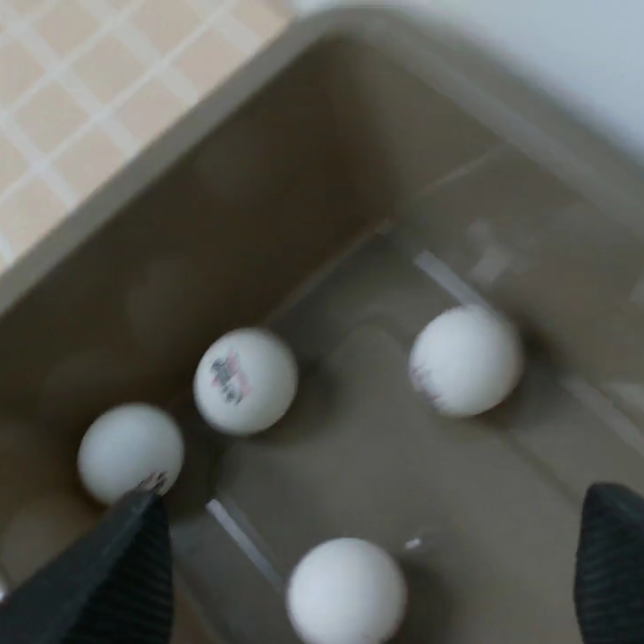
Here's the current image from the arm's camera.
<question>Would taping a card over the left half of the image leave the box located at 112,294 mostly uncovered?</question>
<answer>no</answer>
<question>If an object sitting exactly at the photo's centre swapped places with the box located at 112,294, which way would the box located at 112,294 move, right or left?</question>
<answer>right</answer>
